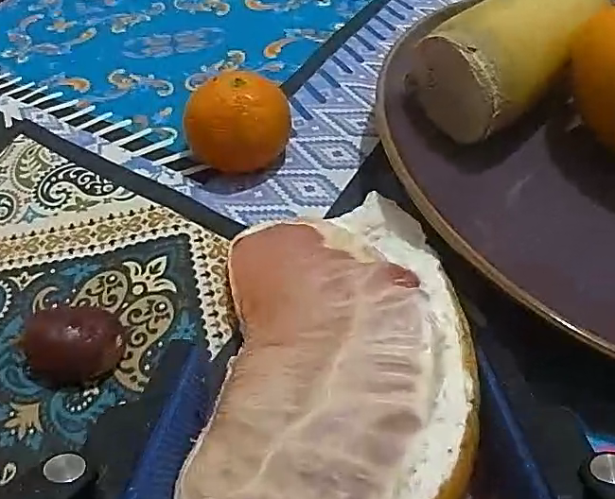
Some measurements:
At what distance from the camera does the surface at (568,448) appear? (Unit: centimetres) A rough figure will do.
8
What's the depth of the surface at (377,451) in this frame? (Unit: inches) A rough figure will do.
4
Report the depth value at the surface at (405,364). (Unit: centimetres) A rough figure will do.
10
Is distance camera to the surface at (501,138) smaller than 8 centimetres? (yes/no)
No
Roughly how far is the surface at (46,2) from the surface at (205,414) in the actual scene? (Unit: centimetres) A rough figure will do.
26
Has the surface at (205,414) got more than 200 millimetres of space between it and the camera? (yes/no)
No
